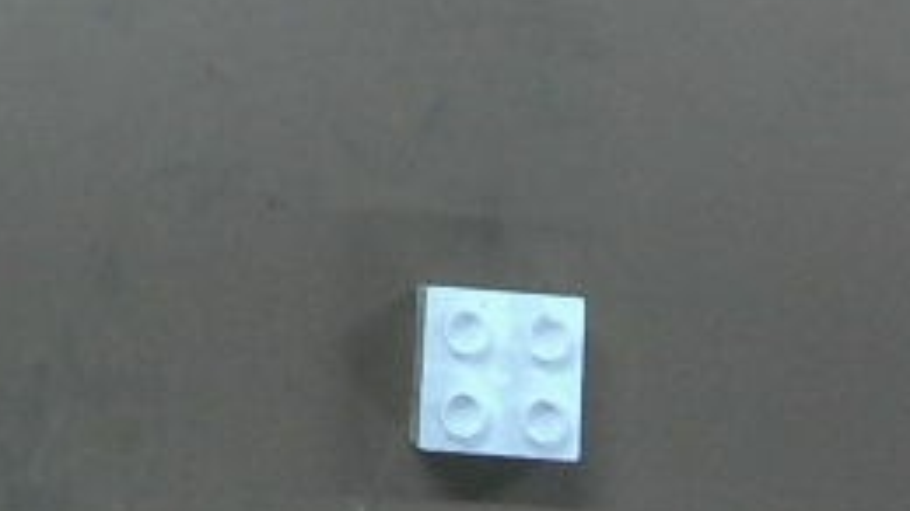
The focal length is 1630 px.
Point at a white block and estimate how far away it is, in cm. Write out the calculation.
Location: (498, 351)
Edges: (419, 368), (584, 378)
Span in pixels = sqrt((584 - 419)**2 + (378 - 368)**2) = 165 px
True span ~ 3.2 cm
Distance from the camera = focal length * true span / span in pixels = 1630 * 3.2 / 165 = 31.6 cm
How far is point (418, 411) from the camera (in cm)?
31.8
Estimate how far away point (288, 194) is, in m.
0.344
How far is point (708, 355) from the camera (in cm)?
33.8
